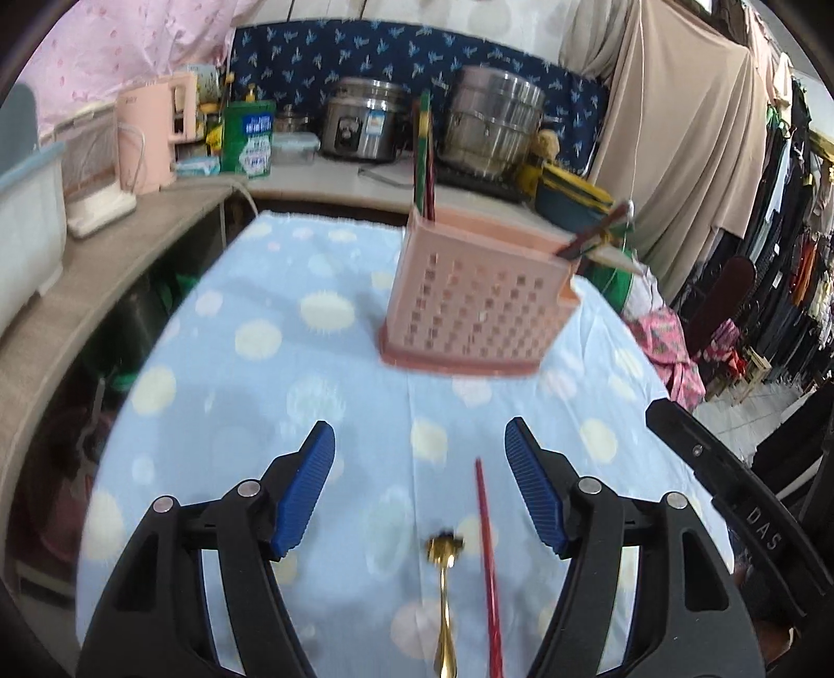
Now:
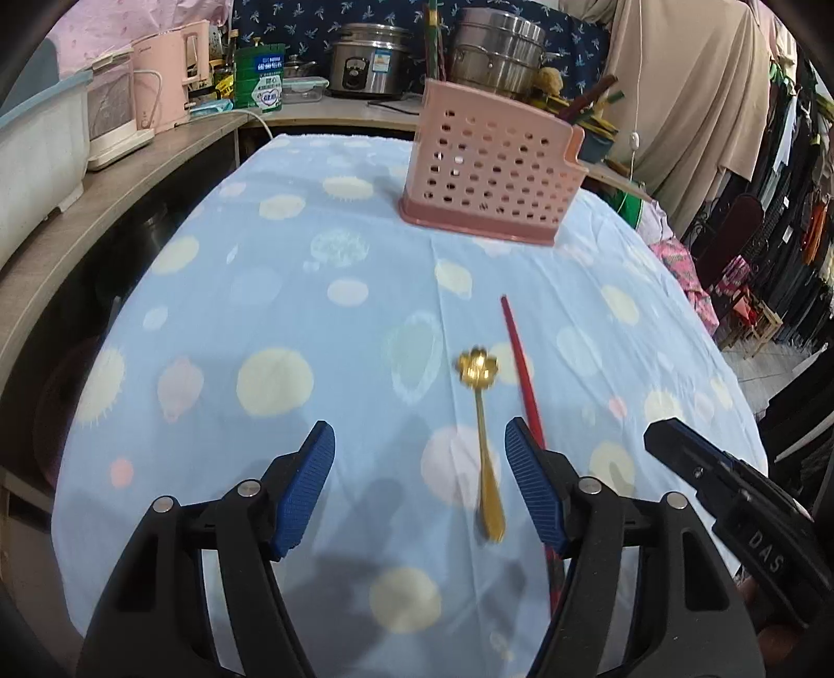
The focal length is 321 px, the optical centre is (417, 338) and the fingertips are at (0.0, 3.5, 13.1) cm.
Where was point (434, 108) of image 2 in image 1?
[418, 253]
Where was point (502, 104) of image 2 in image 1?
[492, 250]
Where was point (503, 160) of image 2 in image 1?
[490, 304]
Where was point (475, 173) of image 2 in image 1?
[459, 318]
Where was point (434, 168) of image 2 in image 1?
[416, 314]
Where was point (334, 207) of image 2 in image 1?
[311, 344]
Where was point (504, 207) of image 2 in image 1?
[488, 348]
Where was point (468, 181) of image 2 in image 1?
[452, 326]
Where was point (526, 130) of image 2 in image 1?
[518, 272]
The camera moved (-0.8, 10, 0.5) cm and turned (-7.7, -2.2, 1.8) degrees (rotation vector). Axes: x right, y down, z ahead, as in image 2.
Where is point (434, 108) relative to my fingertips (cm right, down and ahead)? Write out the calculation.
In image 1: (418, 253)
Lens distortion: too large to triangulate
Depth ≈ 22.4 cm
Right of the camera ≈ 1.5 cm
Down from the camera ≈ -19.7 cm
Offset = (right, down, depth) - fingertips = (1.5, -19.7, 22.4) - (0.0, 3.5, 13.1) = (1.5, -23.2, 9.3) cm
If I closed now, would that point be between the fingertips? no
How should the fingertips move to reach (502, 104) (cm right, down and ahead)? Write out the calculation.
In image 1: (492, 250)
Lens distortion: too large to triangulate
Depth ≈ 21.4 cm
Right of the camera ≈ 7.2 cm
Down from the camera ≈ -20.0 cm
Offset = (right, down, depth) - fingertips = (7.2, -20.0, 21.4) - (0.0, 3.5, 13.1) = (7.2, -23.5, 8.3) cm
If I closed now, would that point be between the fingertips? no
